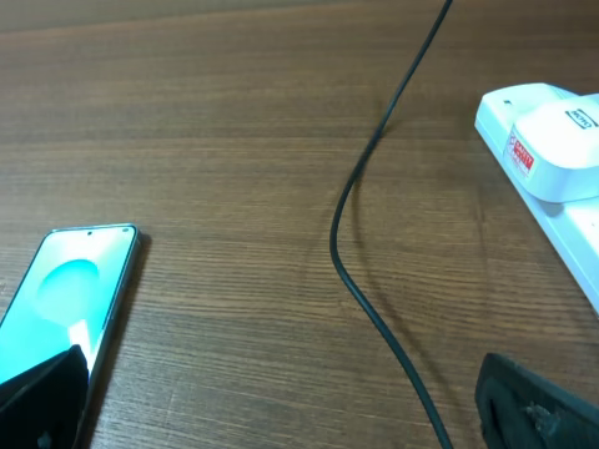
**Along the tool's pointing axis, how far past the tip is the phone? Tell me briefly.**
11.3cm in the pointing direction.

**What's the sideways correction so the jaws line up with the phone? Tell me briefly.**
For the phone: 12.7cm left.

